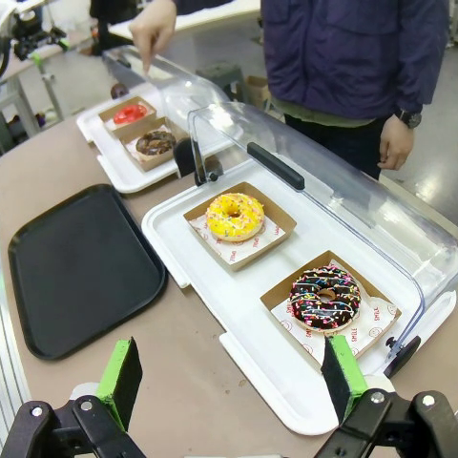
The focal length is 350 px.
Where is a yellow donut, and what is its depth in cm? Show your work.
Position in the image: (235, 215)
Edges: (206, 217), (263, 217)
Apparent span = 263 - 206 = 57 px
Physical span ≈ 9.4 cm
Depth = focal length · physical span / apparent span = 350 · 9.4 / 57 = 57.7 cm
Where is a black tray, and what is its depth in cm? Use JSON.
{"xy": [86, 269], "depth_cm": 58.9}
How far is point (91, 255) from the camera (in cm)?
60.7
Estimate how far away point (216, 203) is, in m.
0.58
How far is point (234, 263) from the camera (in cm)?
51.9
